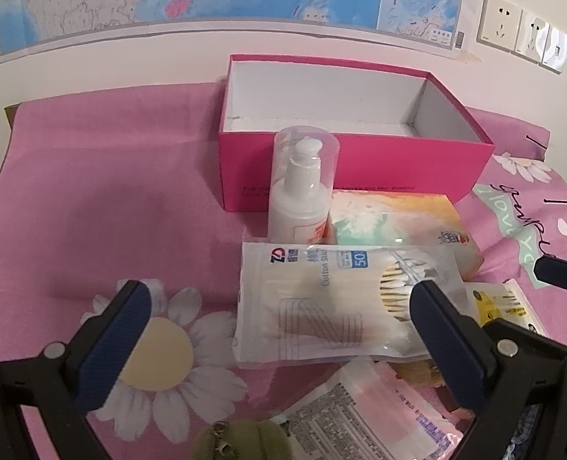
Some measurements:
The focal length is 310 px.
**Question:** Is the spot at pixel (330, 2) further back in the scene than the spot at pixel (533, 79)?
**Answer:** No

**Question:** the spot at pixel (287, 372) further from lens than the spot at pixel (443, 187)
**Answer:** No

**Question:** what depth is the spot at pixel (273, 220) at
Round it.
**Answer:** Approximately 23 centimetres

